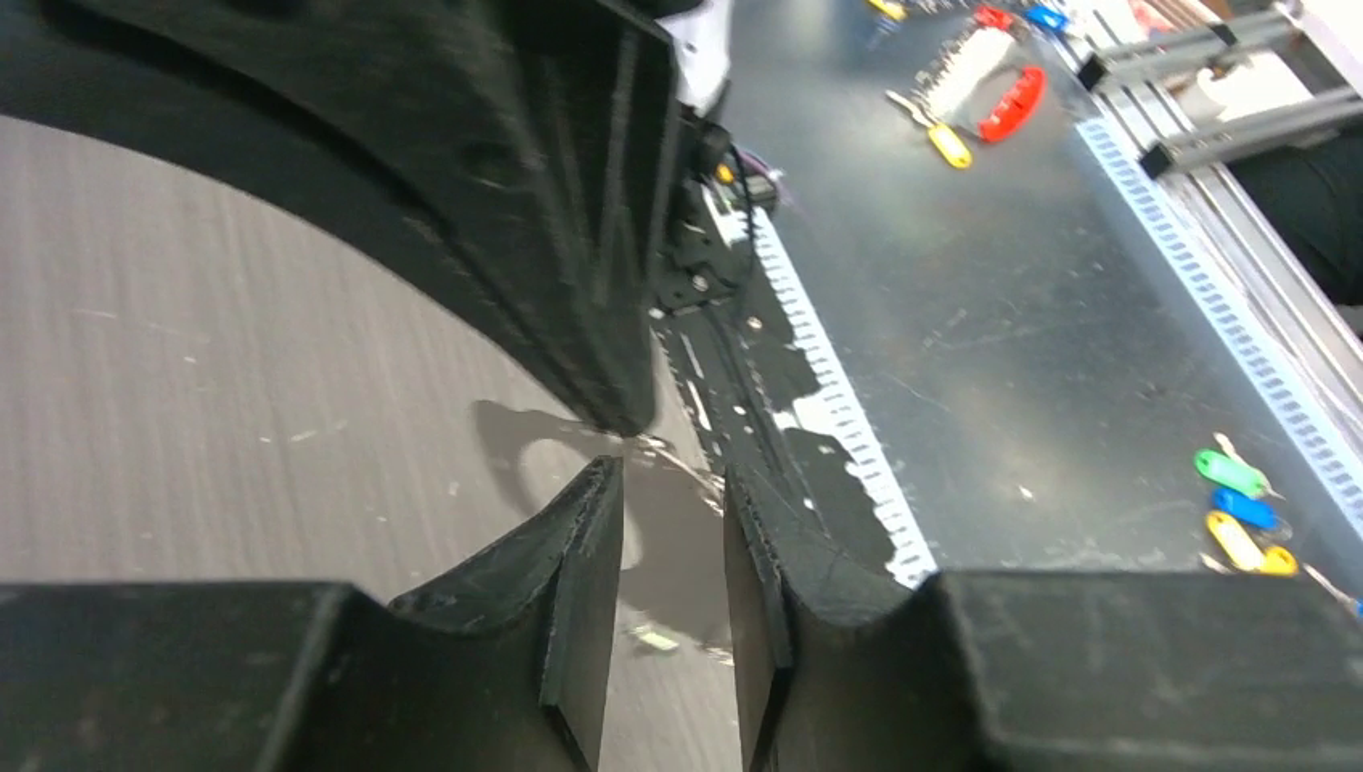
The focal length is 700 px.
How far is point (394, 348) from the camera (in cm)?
52.1
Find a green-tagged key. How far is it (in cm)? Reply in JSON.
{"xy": [1223, 470], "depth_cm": 54.8}
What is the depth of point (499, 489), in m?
0.489
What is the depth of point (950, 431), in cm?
53.8
